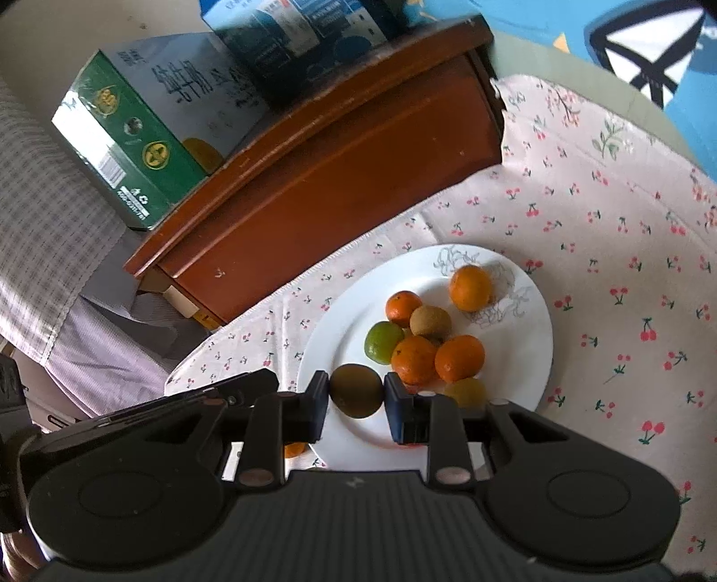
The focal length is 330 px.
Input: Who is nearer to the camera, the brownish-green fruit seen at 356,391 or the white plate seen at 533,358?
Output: Going with the brownish-green fruit.
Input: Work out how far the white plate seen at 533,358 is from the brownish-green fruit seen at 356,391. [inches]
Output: approx 4.7 inches
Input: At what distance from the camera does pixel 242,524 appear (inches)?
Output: 1.7 inches.
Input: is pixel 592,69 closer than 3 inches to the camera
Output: No
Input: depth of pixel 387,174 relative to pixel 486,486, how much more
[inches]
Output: My estimate is 11.1 inches.
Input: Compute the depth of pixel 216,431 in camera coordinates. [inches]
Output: Depth: 3.0 inches.
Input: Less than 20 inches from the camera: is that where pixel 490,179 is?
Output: Yes
